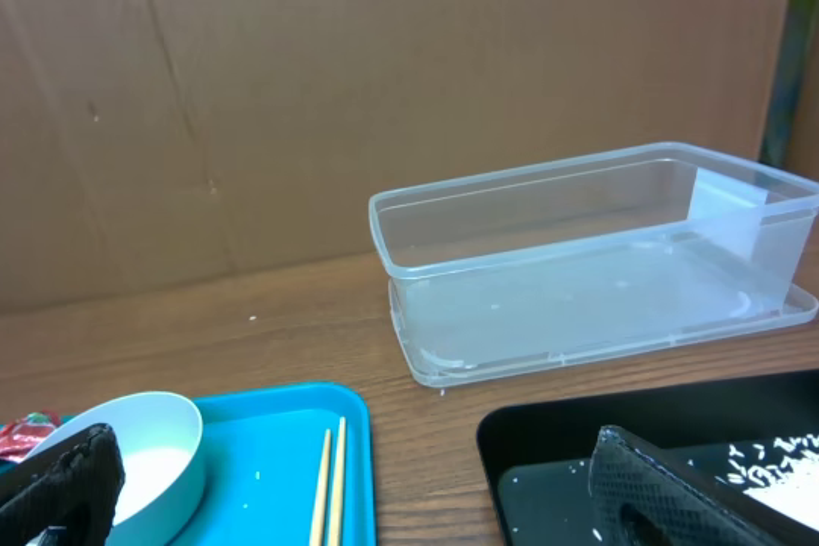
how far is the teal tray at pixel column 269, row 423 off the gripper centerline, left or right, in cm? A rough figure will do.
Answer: From here, 7 cm left.
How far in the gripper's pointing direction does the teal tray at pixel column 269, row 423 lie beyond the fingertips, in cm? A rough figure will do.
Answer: 22 cm more.
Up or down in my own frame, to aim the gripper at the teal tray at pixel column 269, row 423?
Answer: It's down in the gripper's frame.
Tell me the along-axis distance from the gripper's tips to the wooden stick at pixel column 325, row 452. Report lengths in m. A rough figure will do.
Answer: I'd say 0.18 m.
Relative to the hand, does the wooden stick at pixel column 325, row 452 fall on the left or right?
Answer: Going by the photo, left.
